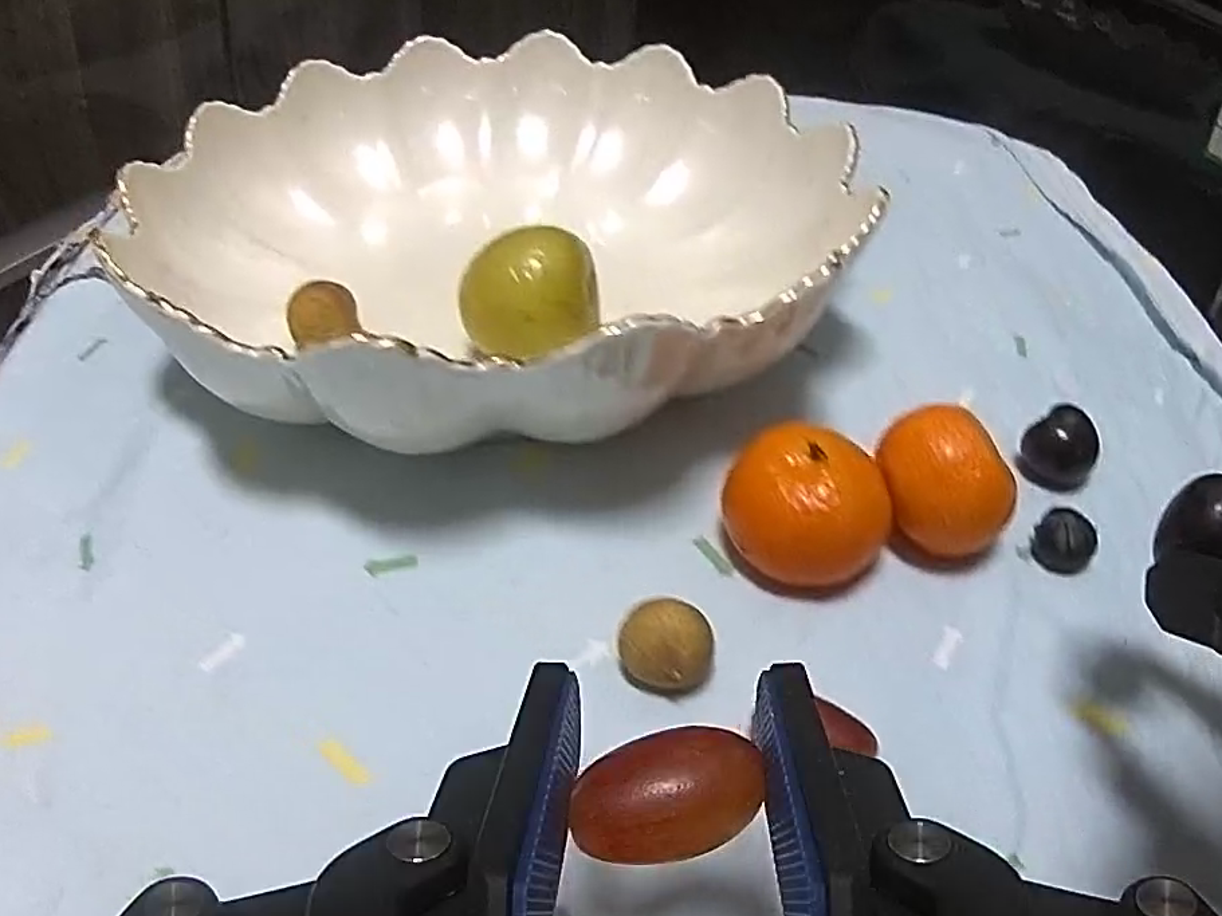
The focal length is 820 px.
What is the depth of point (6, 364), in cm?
25.9
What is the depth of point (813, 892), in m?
0.072
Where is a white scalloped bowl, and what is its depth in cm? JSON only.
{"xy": [716, 216], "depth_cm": 34.7}
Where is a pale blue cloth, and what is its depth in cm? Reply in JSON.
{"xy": [128, 652], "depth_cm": 18.7}
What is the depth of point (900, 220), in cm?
39.2
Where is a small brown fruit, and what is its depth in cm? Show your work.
Pixel: (664, 640)
Opposite edges: (665, 598), (665, 694)
Apparent span = 694 - 598 = 96 px
Physical span ≈ 2.3 cm
Depth = focal length * physical span / apparent span = 820 * 2.3 / 96 = 19.6 cm
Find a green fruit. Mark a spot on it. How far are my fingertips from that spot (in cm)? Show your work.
Where the fingertips would meet: pixel (659, 692), depth ≈ 13.1 cm
Green fruit: pixel (530, 294), depth ≈ 24.4 cm
Forward = object depth - fingertip depth = 24.4 - 13.1 = 11.3 cm
Right of the fingertips ≈ -3.9 cm
Down from the fingertips ≈ -9.1 cm
Total distance = sqrt(forward^2 + right^2 + down^2) = sqrt(11.3^2 + (-3.9)^2 + (-9.1)^2) = 15.0 cm
